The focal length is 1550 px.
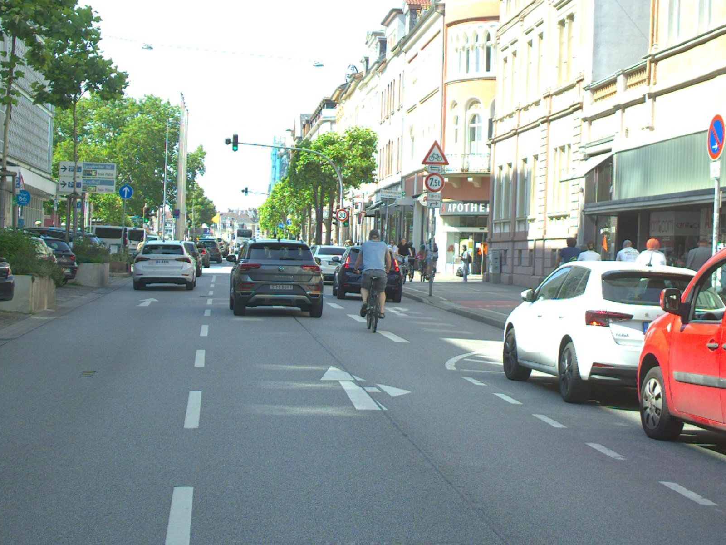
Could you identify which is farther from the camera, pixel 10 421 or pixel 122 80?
pixel 122 80

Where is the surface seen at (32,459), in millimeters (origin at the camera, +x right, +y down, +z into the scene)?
(-2280, 1280, 10711)

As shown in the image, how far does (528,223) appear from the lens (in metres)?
58.9

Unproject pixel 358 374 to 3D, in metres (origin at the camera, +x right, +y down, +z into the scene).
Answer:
(-0.05, 1.15, 17.52)

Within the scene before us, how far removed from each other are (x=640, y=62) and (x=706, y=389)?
36997mm

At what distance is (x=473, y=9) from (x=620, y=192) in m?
31.9

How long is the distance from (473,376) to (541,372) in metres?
0.81

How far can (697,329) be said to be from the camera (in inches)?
489

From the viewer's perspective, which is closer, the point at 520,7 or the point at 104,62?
the point at 104,62

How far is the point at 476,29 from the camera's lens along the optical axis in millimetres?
77862

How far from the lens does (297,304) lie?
30307 mm

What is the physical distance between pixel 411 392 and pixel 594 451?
405 cm

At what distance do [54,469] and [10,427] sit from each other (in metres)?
2.43

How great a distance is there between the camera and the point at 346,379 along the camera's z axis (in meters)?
16.9

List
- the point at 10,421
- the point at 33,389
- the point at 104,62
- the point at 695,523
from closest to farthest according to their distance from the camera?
the point at 695,523 → the point at 10,421 → the point at 33,389 → the point at 104,62

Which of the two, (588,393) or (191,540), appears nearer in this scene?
(191,540)

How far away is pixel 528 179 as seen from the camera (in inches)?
2327

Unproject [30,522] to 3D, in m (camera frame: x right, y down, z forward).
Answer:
(-1.80, 1.34, 8.40)

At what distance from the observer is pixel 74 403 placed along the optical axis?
1436 cm

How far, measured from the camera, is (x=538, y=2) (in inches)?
2327

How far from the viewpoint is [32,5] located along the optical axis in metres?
31.0

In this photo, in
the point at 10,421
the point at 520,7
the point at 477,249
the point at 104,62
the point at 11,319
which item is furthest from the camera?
the point at 477,249

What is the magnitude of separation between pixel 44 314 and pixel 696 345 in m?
19.1
